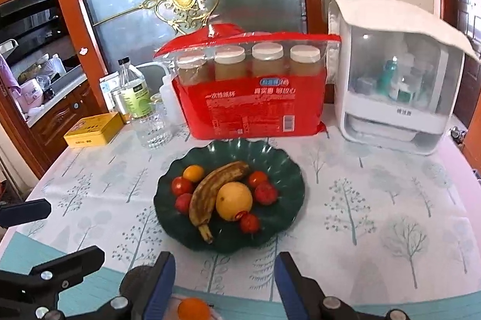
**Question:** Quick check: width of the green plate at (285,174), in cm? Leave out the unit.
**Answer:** 24

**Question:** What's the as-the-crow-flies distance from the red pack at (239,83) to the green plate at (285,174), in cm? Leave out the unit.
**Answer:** 18

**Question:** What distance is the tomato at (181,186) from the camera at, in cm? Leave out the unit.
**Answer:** 38

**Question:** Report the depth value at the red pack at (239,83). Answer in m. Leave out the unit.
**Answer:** 0.38

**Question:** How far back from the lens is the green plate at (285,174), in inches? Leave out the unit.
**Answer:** 15

